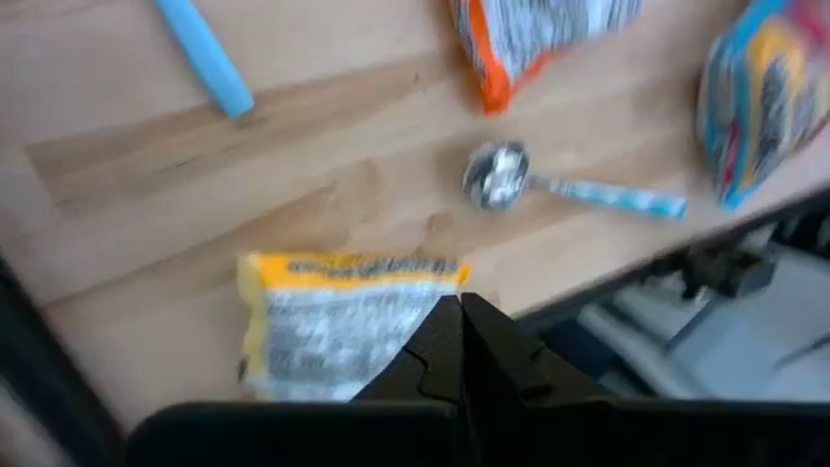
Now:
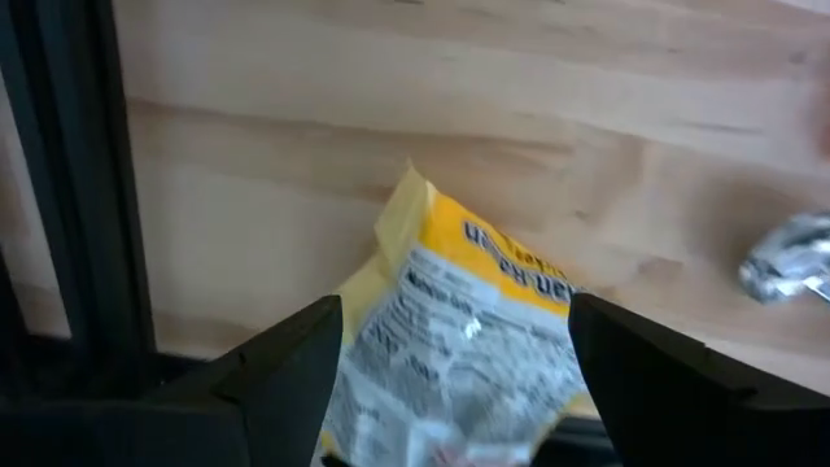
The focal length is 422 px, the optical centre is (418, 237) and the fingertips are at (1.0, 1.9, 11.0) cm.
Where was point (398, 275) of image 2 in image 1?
[265, 314]
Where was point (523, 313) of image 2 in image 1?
[355, 294]
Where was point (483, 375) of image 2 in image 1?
[353, 340]
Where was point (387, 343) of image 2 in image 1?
[284, 354]
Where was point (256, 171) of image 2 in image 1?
[151, 303]
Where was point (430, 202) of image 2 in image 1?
[257, 266]
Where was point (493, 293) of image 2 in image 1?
[329, 293]
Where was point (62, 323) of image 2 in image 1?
out of view
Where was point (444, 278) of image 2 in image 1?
[291, 301]
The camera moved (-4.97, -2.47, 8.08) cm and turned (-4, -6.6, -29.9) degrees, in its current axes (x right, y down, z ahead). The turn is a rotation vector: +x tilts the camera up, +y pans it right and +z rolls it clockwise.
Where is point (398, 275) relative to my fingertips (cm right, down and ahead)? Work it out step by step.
Match in image 1: (265, 314)
Lens distortion: small
With the camera's turn undone = (265, 314) rotated by (4, 6.6, 29.9) degrees = (307, 212)
Parallax in x = 307 − 398 = -91 px
Pixels from centre = 307 − 418 = -111 px
Depth = (focal length × move right − pixels from centre × move ahead) / parallax = (422 × (-4.97) − (-111) × 8.08) / (-91) = (-2097.34 − (-896.88)) / (-91) = -1200.46 / (-91) = 13.2 cm
Right of the camera = (x − centre x) × depth / focal length = (398 − 418) × 13.2 / 422 = -0.6 cm
Down from the camera = (y − centre y) × depth / focal length = (275 − 237) × 13.2 / 422 = 1.2 cm
Offset = (right, down, depth) − fingertips = (-0.6, 1.2, 13.2) − (1.0, 1.9, 11.0) = (-1.6, -0.7, 2.2) cm
If I closed now, would that point be between the fingertips? no
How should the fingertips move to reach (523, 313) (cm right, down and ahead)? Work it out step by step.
Match in image 1: (355, 294)
Lens distortion: small
With the camera's turn undone = (355, 294) rotated by (4, 6.6, 29.9) degrees = (390, 239)
Parallax in x = 390 − 523 = -133 px
Pixels from centre = 390 − 418 = -28 px
Depth = (focal length × move right − pixels from centre × move ahead) / parallax = (422 × (-4.97) − (-28) × 8.08) / (-133) = (-2097.34 − (-226.24)) / (-133) = -1871.1 / (-133) = 14.1 cm
Right of the camera = (x − centre x) × depth / focal length = (523 − 418) × 14.1 / 422 = 3.5 cm
Down from the camera = (y − centre y) × depth / focal length = (313 − 237) × 14.1 / 422 = 2.5 cm
Offset = (right, down, depth) − fingertips = (3.5, 2.5, 14.1) − (1.0, 1.9, 11.0) = (2.5, 0.6, 3.1) cm
If I closed now, would that point be between the fingertips? no
